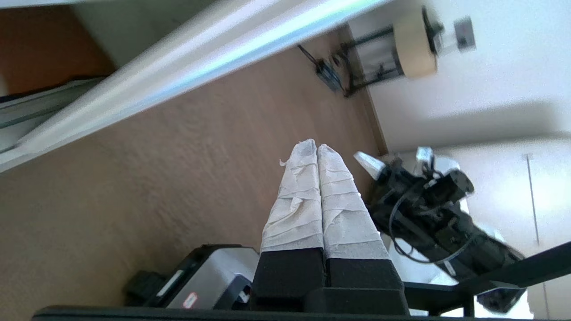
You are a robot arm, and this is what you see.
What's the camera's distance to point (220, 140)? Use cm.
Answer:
115.0 cm
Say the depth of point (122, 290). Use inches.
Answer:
29.7 in
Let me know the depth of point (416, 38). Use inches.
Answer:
71.7 in
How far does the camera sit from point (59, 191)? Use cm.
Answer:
69.2 cm
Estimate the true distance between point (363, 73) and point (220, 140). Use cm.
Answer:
161.9 cm
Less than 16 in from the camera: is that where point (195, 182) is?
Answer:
no
